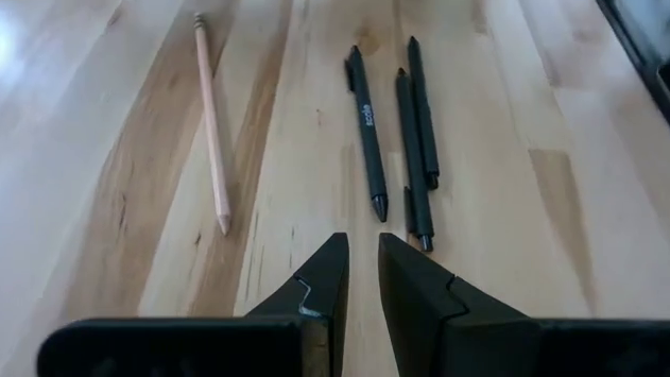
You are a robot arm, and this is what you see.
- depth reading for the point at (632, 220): 22 cm.
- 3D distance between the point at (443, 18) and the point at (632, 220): 22 cm.
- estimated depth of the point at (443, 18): 31 cm.
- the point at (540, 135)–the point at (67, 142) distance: 31 cm.
